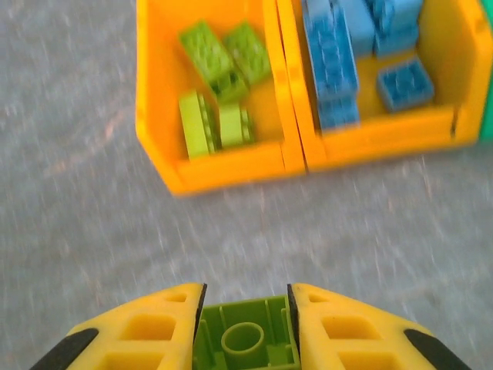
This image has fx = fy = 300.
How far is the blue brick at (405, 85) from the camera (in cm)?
25.2
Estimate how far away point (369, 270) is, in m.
0.239
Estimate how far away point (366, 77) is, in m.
0.269
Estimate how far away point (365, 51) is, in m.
0.264
